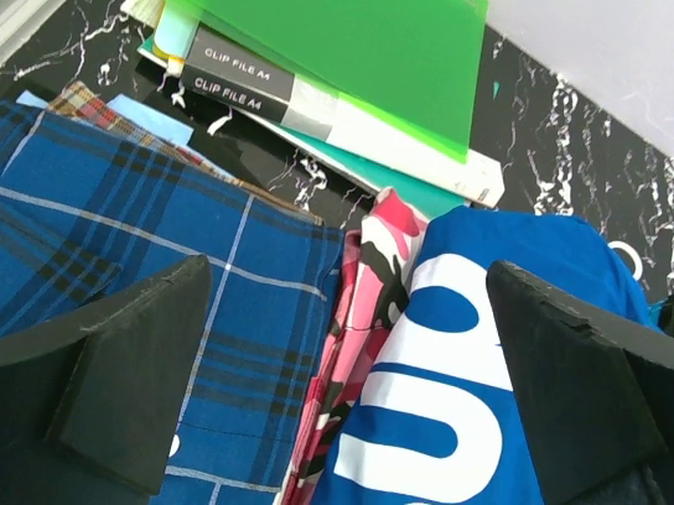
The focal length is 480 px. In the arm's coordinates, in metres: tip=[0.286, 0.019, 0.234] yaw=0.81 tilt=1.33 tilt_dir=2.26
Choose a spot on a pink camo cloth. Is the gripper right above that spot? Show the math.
Pink camo cloth: at (380, 251)
Where the gripper would land: (242, 340)
Offset right in the image ≈ 0.083 m
Offset up in the image ≈ 0.065 m
Image right, in the arm's axes = (cos(yaw), sin(yaw)) = (cos(0.81), sin(0.81)) = (0.689, 0.724)
Image up, in the arm's axes = (-sin(yaw), cos(yaw)) = (-0.724, 0.689)
Move = offset right × image right + offset up × image up = 0.083 × (0.689, 0.724) + 0.065 × (-0.724, 0.689) = (0.010, 0.105) m
Goal = tip + move = (0.286, 0.019) + (0.010, 0.105) = (0.296, 0.124) m
Distance to move = √(0.010² + 0.105²) = 0.105 m
Lined up (within 0.02 m)? 0.105 ≥ 0.02, so no
